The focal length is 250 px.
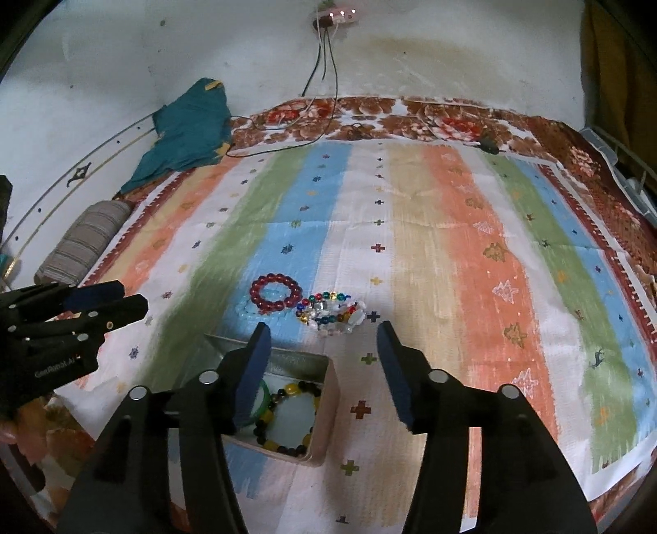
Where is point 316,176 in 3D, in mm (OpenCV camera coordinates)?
(-26, -210, 553)

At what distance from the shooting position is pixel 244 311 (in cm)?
32.2

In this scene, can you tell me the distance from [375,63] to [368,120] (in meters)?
0.281

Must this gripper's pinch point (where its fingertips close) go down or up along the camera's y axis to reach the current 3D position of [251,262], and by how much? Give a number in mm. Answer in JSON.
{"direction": "up", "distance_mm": 46}

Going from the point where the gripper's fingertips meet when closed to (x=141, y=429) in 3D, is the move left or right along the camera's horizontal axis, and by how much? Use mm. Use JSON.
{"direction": "left", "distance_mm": 53}

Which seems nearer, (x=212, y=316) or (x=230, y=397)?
(x=230, y=397)

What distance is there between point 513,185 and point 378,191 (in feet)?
1.157

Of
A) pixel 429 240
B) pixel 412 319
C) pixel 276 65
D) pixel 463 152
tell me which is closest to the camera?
pixel 412 319

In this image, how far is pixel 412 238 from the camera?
0.372 metres

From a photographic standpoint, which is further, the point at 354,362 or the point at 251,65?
the point at 251,65

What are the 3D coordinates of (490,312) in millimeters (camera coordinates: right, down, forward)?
(208, 56, 271)

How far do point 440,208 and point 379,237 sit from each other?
5.71 inches

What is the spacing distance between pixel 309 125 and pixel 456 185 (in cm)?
58.1

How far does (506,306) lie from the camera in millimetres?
272

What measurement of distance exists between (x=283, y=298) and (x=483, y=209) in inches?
15.51

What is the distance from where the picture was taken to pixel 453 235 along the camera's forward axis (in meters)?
0.367

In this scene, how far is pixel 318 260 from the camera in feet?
1.210

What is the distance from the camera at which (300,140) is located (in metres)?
0.744

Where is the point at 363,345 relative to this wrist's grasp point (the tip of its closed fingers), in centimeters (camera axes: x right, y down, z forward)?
(3.8, 4.9, 14.0)

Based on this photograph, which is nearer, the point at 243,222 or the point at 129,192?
the point at 243,222

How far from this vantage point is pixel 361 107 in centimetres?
81.2

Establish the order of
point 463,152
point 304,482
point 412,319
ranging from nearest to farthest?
point 304,482
point 412,319
point 463,152

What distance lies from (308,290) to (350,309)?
65mm

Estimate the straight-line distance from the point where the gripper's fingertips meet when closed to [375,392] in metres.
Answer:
0.136

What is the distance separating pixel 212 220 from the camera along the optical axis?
48.4cm

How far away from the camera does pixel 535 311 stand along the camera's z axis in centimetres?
25.5

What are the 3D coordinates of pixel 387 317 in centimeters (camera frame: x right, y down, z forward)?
(7.0, 5.8, 29.0)
